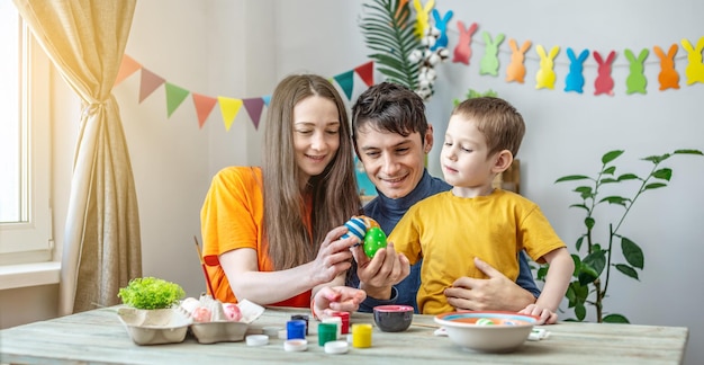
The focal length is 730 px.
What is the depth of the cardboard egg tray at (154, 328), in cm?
141.7
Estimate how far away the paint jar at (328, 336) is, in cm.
136.3
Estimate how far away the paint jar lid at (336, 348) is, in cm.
130.1
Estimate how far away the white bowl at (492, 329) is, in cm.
126.3
